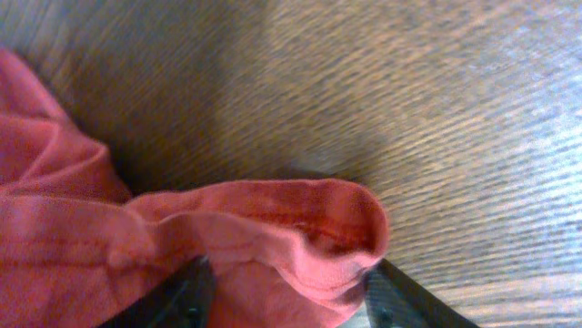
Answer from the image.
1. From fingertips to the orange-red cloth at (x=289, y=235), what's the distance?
14 millimeters.
